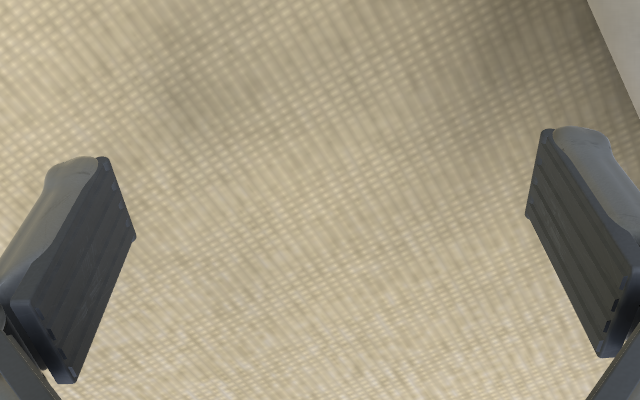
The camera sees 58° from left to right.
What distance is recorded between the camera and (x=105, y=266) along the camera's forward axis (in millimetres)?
125

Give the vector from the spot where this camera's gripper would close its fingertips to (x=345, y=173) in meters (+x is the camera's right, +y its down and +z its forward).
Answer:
(0.007, -0.004, 0.041)

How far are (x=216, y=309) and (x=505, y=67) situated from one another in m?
0.126

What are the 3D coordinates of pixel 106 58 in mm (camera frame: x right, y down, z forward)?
(-59, -39, 157)

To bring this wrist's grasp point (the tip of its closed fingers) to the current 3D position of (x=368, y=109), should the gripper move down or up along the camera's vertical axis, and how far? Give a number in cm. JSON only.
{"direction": "up", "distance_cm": 2.2}

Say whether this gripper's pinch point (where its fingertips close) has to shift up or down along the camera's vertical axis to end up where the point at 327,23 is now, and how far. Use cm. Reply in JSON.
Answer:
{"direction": "up", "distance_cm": 4.3}

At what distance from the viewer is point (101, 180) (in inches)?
4.95

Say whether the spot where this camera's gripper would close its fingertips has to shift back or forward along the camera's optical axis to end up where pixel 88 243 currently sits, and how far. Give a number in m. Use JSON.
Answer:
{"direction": "back", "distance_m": 0.018}

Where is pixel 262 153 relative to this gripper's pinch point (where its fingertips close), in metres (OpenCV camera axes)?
(-0.019, -0.010, 0.037)

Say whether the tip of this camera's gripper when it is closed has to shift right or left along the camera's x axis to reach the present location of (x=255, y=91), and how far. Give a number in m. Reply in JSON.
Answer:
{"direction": "left", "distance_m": 0.020}

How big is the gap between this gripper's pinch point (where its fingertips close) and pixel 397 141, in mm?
44

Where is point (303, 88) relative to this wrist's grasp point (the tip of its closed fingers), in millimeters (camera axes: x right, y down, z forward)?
(-6, -28, 26)

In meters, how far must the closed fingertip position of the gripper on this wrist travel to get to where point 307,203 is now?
0.047

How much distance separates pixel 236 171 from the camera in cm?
17.6

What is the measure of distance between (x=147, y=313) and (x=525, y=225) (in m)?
0.135

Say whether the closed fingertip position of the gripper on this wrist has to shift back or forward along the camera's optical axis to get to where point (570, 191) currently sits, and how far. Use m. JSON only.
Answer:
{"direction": "back", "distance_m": 0.024}

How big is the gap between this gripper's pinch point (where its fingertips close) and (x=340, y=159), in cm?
3.9

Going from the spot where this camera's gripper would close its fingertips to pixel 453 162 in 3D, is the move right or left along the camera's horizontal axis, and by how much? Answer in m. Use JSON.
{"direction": "right", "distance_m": 0.040}

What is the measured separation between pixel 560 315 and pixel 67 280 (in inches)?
6.72

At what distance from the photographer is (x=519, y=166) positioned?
0.579ft
